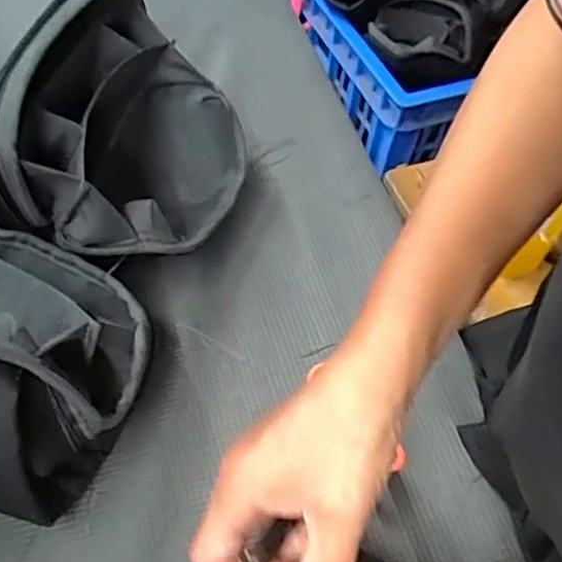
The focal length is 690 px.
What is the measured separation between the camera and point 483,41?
1048 millimetres

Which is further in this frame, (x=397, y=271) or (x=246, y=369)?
(x=246, y=369)

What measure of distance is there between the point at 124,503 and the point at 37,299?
0.11m

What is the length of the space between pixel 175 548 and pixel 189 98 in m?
0.27

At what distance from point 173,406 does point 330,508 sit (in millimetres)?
145

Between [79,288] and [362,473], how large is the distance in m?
0.20

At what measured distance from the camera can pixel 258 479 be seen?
26.9 cm

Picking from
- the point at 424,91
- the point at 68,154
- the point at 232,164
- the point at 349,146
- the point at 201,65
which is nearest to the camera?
the point at 68,154

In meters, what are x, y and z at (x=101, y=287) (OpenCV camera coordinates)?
(-0.100, 0.004, 0.375)

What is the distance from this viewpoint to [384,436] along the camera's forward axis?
0.879 feet

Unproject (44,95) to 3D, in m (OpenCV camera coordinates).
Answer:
(-0.130, -0.102, 0.370)

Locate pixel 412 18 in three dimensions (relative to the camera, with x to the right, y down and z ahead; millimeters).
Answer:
(200, -404, 1081)

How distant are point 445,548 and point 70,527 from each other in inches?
7.28

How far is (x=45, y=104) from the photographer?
374mm

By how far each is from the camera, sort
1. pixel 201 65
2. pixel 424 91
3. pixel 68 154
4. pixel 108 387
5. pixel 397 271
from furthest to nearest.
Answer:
pixel 424 91, pixel 201 65, pixel 68 154, pixel 108 387, pixel 397 271

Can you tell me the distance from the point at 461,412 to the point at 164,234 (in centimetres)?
19.3

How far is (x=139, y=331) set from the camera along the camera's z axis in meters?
0.35

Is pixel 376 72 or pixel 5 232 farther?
pixel 376 72

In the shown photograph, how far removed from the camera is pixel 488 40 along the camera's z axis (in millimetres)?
1048

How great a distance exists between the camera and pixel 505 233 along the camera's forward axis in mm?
309

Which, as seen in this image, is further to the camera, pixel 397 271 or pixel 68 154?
pixel 68 154

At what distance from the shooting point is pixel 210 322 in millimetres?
414

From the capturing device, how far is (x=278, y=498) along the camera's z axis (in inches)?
10.59
